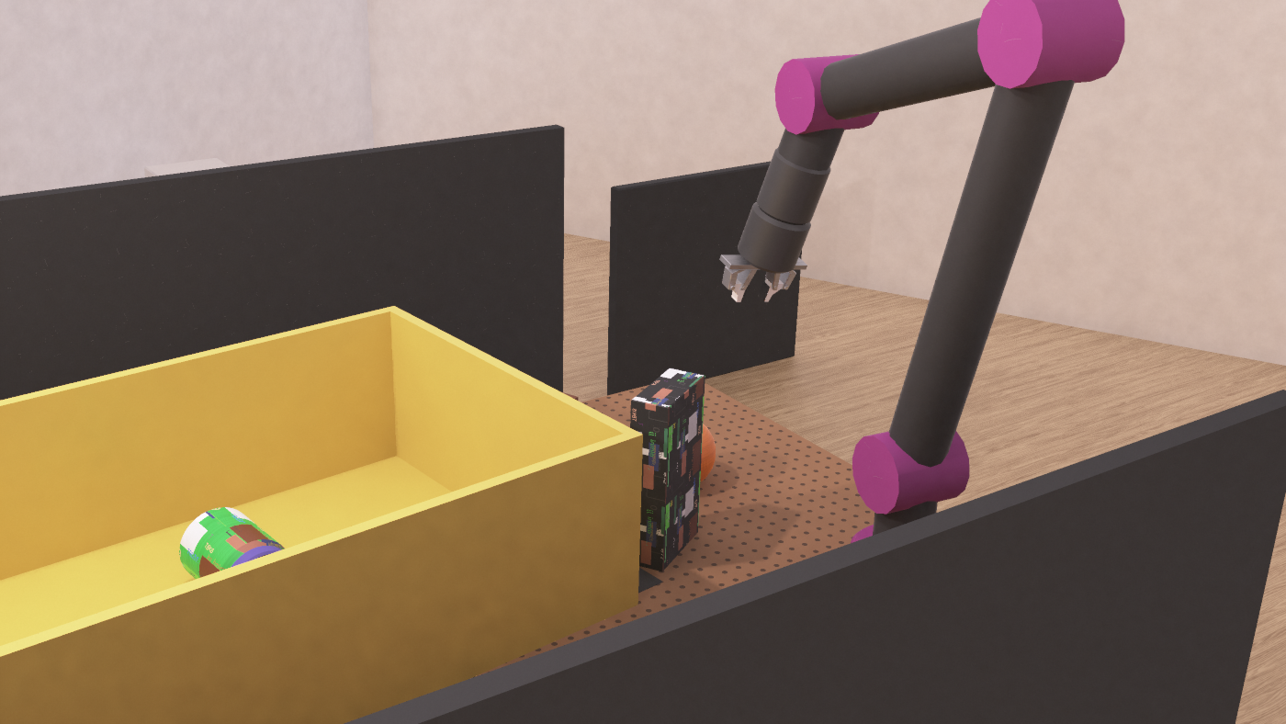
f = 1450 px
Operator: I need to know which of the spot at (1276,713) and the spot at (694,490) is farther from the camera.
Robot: the spot at (1276,713)
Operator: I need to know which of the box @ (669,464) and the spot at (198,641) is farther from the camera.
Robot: the box @ (669,464)
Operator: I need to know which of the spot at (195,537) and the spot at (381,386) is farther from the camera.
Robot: the spot at (381,386)
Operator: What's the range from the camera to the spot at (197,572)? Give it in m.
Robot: 1.27 m
